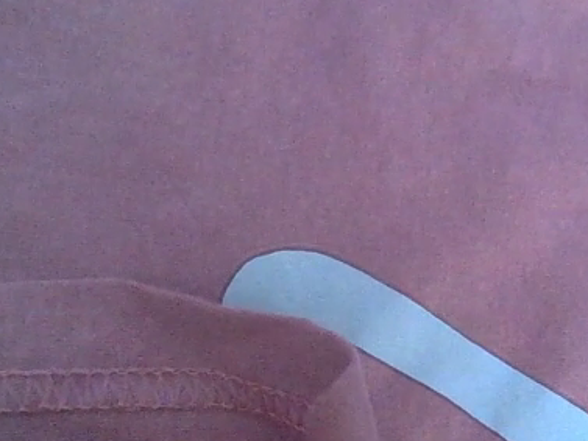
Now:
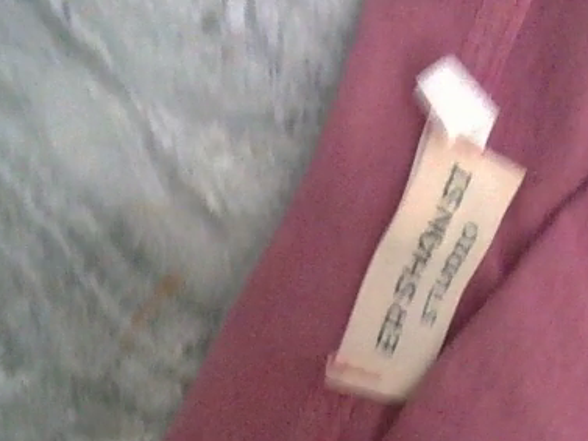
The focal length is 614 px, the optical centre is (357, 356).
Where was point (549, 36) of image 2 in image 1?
out of view
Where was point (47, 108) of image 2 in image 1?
out of view
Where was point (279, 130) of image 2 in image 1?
out of view
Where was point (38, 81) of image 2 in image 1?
out of view
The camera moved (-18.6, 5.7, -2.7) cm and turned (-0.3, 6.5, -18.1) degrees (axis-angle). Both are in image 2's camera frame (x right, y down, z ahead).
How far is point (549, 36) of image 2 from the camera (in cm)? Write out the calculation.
In image 1: out of view, so can't triangulate
Estimated depth ≈ 9.5 cm
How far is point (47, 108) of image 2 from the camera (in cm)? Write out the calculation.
In image 1: out of view, so can't triangulate
Estimated depth ≈ 7.8 cm
